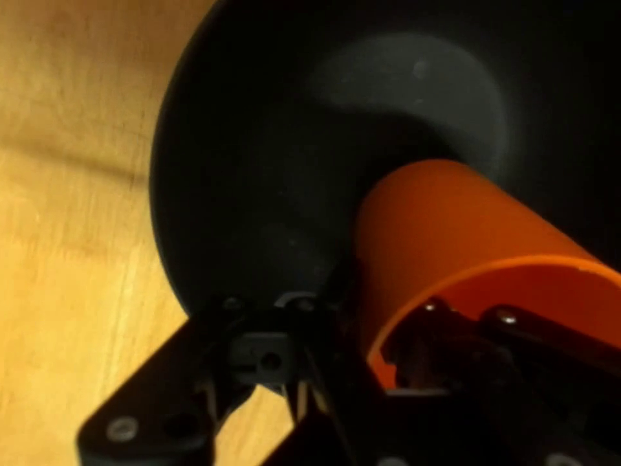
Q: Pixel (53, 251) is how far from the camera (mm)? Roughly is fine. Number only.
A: 213
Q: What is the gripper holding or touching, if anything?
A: It appears to be gripping an orange cup by its side, near the rim.
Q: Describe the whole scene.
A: A robot gripper with dark fingers and visible screws reaches in from the bottom of the view. An orange cup is tilted over a round black dish, which looks like a plate or shallow bowl. The dish sits on a light wooden surface.
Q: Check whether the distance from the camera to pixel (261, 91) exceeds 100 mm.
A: yes
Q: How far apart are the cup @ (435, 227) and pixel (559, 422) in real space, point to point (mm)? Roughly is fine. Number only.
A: 74
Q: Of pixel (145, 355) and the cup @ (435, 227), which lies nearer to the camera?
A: cup @ (435, 227)
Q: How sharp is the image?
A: Somewhat blurry and soft.
